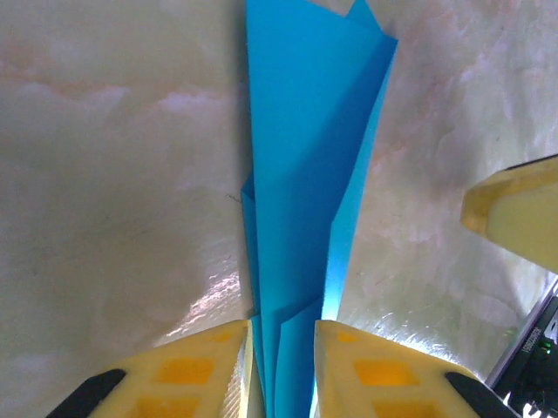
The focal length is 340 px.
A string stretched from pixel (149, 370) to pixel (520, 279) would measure 358 millimetres.
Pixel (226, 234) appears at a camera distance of 109 millimetres.
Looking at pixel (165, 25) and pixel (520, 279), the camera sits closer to pixel (165, 25).
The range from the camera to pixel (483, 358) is 277 millimetres.
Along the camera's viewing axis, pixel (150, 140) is 90 millimetres out.
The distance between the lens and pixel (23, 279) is 76 millimetres.
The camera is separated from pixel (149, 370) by 65 millimetres.
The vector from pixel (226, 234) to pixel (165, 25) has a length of 61 millimetres.
